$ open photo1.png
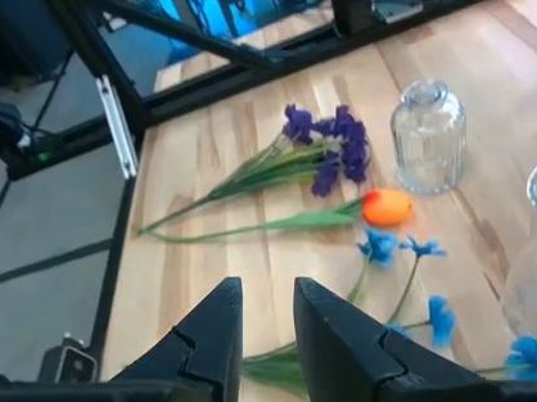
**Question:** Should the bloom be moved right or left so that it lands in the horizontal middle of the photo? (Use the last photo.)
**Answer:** Left.

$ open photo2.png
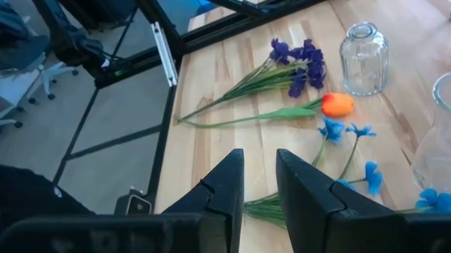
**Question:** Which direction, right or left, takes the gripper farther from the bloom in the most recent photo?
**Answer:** Left.

